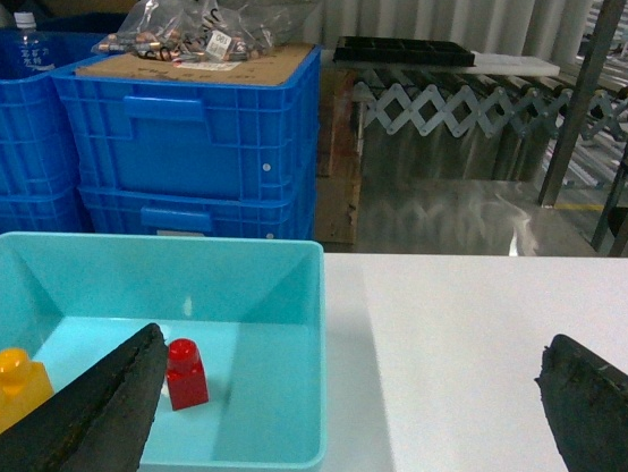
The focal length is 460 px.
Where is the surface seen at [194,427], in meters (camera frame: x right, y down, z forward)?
(-0.098, 0.157, 0.366)

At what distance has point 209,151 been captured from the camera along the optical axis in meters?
0.609

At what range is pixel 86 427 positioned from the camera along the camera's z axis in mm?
69

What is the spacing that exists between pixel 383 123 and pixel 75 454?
1482mm

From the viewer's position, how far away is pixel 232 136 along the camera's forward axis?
59.5 centimetres

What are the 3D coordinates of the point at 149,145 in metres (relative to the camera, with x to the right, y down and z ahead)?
(-0.224, -0.122, 0.613)

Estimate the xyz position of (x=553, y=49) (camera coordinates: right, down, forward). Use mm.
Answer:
(1014, -791, 1951)

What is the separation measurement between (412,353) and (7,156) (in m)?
0.569

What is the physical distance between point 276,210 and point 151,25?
39.7 centimetres

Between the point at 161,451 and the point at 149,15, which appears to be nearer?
the point at 161,451

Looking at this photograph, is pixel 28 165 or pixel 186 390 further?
pixel 28 165

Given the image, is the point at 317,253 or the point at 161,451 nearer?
the point at 161,451

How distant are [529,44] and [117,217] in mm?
1913

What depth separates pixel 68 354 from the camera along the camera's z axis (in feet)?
1.408

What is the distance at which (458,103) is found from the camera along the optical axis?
144.3 centimetres

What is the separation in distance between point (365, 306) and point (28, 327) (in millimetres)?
355

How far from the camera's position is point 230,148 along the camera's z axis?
0.603 m

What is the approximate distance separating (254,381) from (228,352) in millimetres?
48

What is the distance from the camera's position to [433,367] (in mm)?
444

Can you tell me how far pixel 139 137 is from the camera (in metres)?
0.608

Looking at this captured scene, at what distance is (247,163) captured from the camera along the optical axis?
0.611 m

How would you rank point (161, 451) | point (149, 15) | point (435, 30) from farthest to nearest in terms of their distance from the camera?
point (435, 30), point (149, 15), point (161, 451)

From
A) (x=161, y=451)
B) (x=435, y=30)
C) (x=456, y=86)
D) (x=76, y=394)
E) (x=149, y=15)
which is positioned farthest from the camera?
(x=435, y=30)
